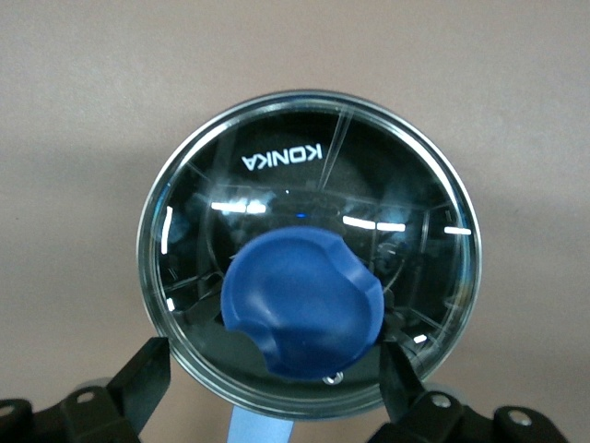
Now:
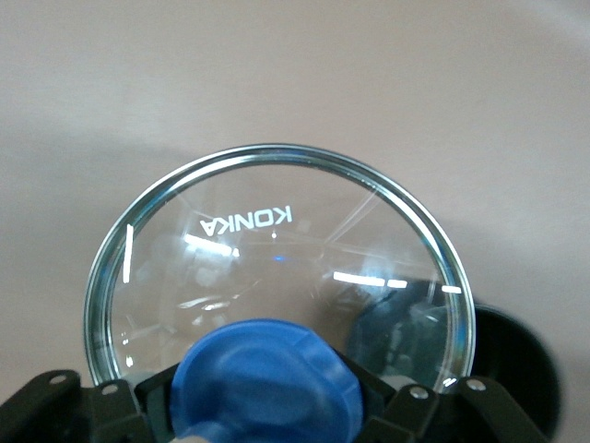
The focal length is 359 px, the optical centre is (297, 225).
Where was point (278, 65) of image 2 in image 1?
out of view
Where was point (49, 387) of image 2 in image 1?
on the gripper
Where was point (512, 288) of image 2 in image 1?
[418, 113]
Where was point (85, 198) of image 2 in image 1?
out of view
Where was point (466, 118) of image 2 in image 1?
out of view
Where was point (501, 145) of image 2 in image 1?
out of view
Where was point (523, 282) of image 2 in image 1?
[433, 102]
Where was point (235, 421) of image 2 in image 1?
moved
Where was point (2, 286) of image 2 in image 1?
out of view
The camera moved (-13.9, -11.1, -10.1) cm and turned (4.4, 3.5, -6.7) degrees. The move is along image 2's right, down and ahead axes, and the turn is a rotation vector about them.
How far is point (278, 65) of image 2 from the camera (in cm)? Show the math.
Match in image 1: out of view, so can't triangulate
Estimated depth ≈ 33.2 cm
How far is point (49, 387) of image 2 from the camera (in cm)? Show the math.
Match in image 1: it moves with the camera, so can't triangulate
Estimated depth ≈ 9.8 cm
